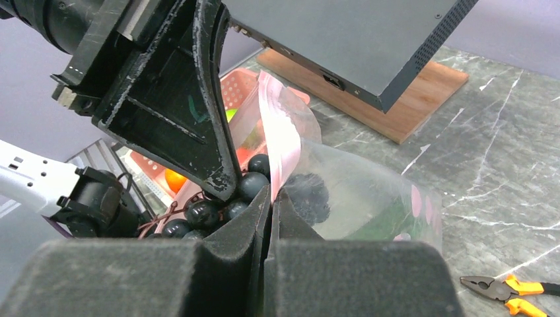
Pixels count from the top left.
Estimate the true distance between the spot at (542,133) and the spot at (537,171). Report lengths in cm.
Around 8.2 cm, point to point.
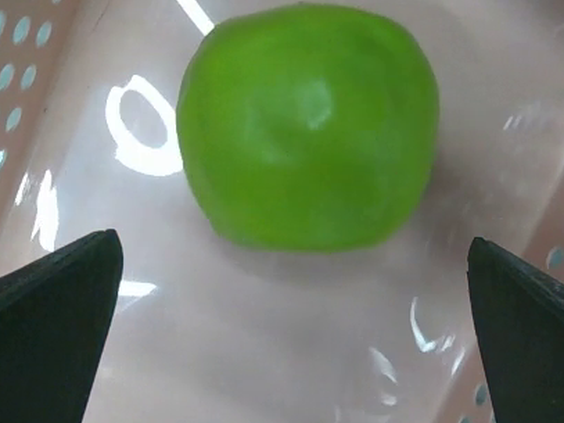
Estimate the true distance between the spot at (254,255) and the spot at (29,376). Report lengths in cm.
Around 13.1 cm, point to point.
